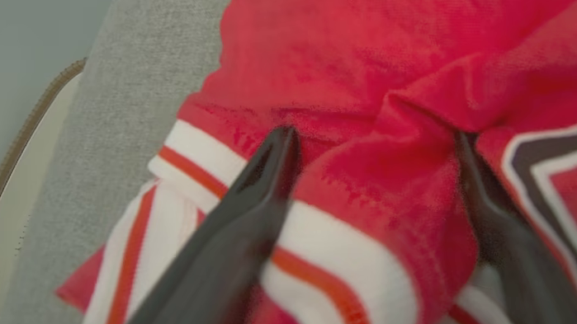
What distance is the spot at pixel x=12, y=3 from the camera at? 48.0 cm.
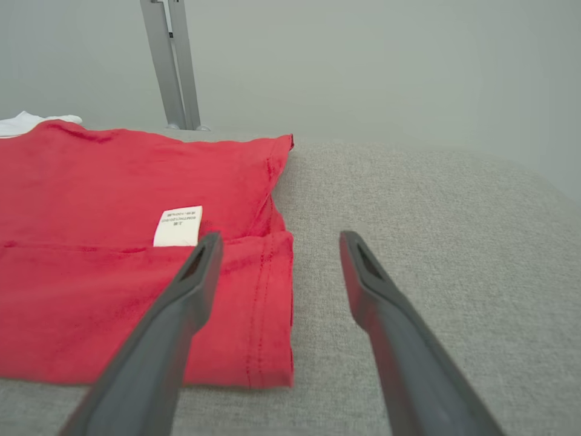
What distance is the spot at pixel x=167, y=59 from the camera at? 56.8 cm.
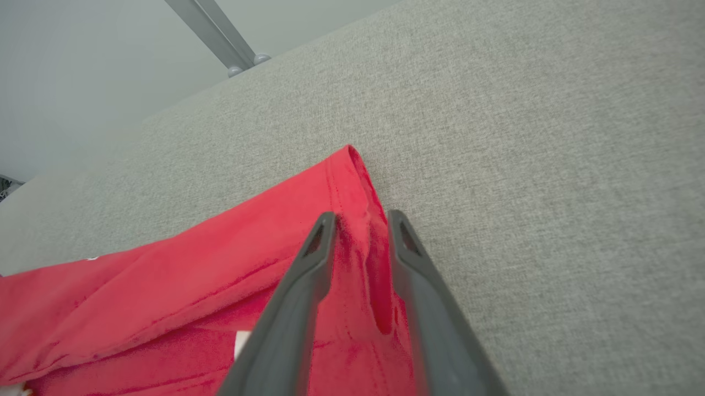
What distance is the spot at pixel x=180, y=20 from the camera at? 49.5 cm.
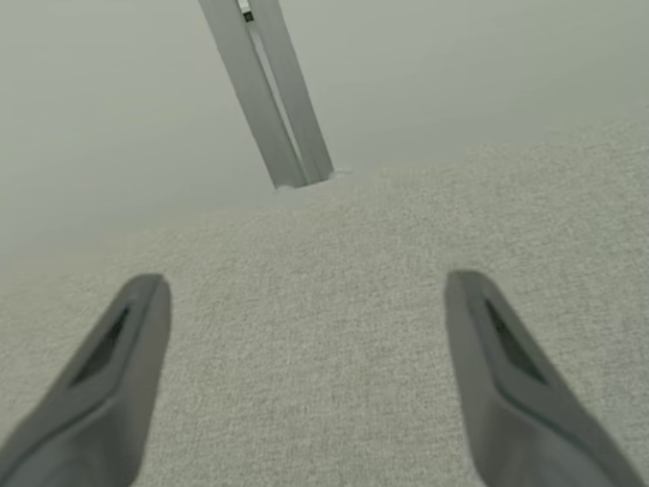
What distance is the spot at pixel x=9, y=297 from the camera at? 49.8 cm.
